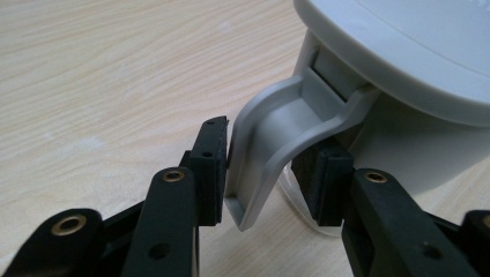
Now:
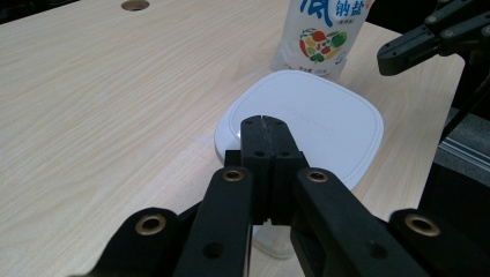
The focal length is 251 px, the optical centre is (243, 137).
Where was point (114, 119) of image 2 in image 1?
[241, 53]
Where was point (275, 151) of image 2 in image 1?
on the gripper
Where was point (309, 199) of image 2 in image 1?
on the gripper
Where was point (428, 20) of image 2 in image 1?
moved
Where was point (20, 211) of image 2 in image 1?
[143, 129]
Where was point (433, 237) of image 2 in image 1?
on the gripper
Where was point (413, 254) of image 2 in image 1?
on the gripper
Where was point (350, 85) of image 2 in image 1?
out of view
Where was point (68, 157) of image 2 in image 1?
[192, 83]
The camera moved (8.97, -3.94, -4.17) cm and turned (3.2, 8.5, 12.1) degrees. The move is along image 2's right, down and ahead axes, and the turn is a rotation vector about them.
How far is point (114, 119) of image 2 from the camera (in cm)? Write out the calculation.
In image 1: (241, 53)
Lens distortion: small
With the camera's turn undone = (241, 53) rotated by (-3.2, -8.5, -12.1) degrees = (188, 73)
Parallax in x = 188 - 114 = 74 px
Pixels from centre = 188 - 243 = -55 px
Depth = (focal length * move right - pixels from centre * move ahead) / parallax = (251 * 8.97 - (-55) * (-4.17)) / 74 = (2251.47 - 229.35) / 74 = 2022.12 / 74 = 27.3 cm
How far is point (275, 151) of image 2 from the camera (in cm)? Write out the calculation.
In image 1: it moves with the camera, so can't triangulate
Depth ≈ 8.8 cm
